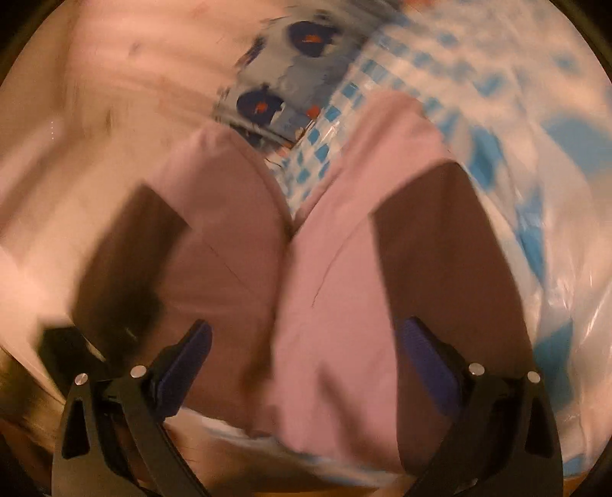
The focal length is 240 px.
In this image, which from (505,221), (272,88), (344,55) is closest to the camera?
(505,221)

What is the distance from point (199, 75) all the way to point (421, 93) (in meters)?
1.118

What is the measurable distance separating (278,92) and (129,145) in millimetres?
1248

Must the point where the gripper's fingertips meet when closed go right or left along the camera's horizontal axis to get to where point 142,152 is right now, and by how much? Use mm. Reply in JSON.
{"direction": "left", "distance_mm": 1214}

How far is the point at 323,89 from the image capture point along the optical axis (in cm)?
91.6

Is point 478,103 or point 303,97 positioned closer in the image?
point 478,103

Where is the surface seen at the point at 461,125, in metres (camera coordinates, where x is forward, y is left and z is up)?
(0.199, -0.179, 0.151)

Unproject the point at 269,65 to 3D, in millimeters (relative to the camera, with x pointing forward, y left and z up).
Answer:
(824, 180, 891)

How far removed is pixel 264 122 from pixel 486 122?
1.133 meters

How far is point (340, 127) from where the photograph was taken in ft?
2.216

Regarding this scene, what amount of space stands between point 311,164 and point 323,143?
3.35 inches

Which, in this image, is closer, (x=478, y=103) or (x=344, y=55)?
(x=478, y=103)

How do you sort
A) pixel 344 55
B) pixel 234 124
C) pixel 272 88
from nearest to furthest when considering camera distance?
pixel 344 55 → pixel 272 88 → pixel 234 124

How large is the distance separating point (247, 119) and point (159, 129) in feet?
2.540

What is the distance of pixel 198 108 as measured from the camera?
99.5 cm

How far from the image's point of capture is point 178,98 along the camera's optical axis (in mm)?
937

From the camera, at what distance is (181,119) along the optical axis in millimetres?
1178

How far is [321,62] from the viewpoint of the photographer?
2.648 ft

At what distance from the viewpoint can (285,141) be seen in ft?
3.733

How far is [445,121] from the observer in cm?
24.6

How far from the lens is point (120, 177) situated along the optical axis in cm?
112.9

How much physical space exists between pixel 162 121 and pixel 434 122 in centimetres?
165.2

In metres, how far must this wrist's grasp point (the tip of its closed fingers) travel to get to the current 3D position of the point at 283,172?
0.980

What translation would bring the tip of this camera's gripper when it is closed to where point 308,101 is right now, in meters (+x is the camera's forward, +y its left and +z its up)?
(0.834, -0.004, 0.781)

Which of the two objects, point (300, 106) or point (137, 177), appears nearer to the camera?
point (300, 106)

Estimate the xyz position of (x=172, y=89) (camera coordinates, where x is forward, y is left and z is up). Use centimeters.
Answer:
(88.2, 73.5, 90.9)
